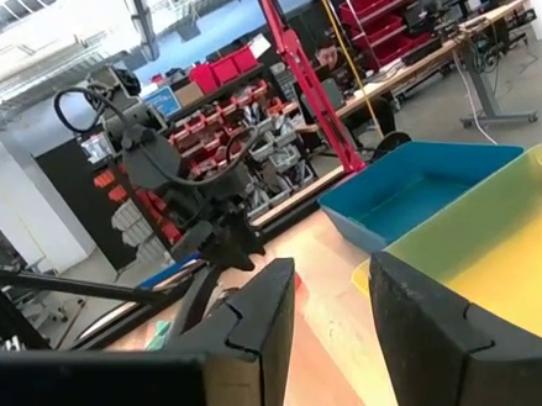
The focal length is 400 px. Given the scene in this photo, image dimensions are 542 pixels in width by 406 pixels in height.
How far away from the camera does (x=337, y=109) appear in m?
2.459

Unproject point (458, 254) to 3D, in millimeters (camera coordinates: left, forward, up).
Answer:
(-191, 395, -53)

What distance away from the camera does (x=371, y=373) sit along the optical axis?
0.345 metres

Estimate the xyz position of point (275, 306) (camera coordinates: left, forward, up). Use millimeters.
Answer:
(-1, 73, -19)

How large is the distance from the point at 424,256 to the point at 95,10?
4.718m

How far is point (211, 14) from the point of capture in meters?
4.996

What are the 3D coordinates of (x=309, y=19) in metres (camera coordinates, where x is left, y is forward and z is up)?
(-0.504, 5.159, 2.406)

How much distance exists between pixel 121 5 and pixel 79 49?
0.781 metres

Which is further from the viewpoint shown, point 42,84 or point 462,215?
point 42,84

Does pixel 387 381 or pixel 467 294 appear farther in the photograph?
pixel 467 294

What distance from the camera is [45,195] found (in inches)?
197.45

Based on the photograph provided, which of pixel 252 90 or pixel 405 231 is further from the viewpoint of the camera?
pixel 252 90

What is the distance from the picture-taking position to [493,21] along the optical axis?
2650 mm

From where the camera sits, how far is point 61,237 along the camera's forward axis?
16.683 feet

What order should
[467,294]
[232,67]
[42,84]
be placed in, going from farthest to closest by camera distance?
[42,84] > [232,67] > [467,294]

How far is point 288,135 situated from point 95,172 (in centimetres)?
140.8

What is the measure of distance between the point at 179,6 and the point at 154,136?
16.091 feet

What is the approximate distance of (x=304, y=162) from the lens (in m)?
2.548

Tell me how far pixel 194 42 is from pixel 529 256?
205.77 inches

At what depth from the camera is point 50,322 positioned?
458.5 centimetres

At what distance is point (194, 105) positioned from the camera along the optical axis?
236.0 centimetres

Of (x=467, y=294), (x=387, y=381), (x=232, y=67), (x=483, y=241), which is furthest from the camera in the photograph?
(x=232, y=67)

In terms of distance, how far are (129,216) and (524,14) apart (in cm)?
341.5
